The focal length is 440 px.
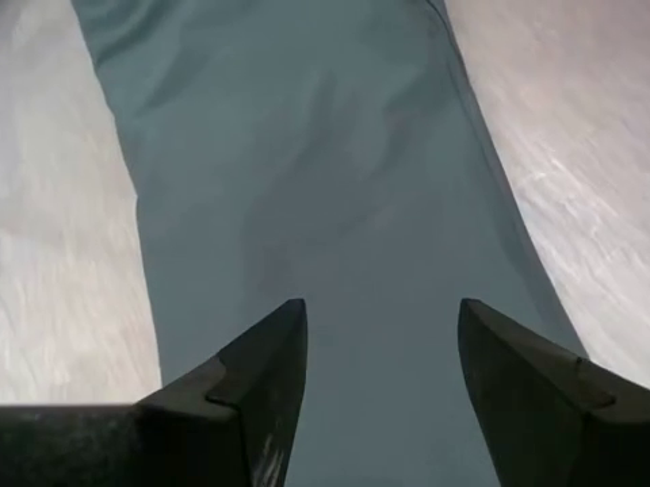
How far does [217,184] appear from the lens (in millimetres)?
308

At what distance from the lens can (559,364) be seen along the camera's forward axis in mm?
70

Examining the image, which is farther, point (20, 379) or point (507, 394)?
point (20, 379)

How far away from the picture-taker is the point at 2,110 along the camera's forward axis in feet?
1.337

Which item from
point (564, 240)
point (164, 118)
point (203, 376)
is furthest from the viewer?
point (164, 118)

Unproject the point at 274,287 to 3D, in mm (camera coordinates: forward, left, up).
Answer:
(279, 32, -28)

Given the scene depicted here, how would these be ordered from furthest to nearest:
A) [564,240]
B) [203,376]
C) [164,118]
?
[164,118] > [564,240] > [203,376]

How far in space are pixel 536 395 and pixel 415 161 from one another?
22.0 centimetres

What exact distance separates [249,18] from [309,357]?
25.6 cm

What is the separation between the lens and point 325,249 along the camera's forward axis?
0.907ft

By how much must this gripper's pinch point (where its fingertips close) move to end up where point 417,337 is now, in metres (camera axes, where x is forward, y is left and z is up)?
(0.138, -0.039, -0.035)

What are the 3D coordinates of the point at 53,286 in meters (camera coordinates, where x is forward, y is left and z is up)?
(0.333, 0.204, -0.032)

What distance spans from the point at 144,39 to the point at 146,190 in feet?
0.447

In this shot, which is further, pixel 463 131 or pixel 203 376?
pixel 463 131

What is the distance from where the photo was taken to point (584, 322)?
0.230m

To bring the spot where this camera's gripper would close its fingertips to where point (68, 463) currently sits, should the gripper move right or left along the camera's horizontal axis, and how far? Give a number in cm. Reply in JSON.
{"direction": "left", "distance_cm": 3.6}

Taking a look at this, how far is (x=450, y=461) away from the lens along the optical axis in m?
0.225

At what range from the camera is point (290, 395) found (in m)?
0.084

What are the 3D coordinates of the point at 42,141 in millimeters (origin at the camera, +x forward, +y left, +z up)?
(383, 244, 89)

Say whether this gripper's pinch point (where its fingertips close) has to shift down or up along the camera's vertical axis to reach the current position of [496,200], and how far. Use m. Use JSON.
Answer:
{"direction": "up", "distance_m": 0.044}

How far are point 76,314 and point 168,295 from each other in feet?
0.259

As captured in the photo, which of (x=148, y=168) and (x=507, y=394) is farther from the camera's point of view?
(x=148, y=168)

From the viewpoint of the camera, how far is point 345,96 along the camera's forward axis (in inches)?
11.80

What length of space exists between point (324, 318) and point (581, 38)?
24.3cm

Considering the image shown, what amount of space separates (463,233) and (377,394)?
10.5 centimetres

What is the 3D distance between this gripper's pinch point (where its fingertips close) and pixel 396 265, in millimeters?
154

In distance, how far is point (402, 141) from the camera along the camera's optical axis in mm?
279
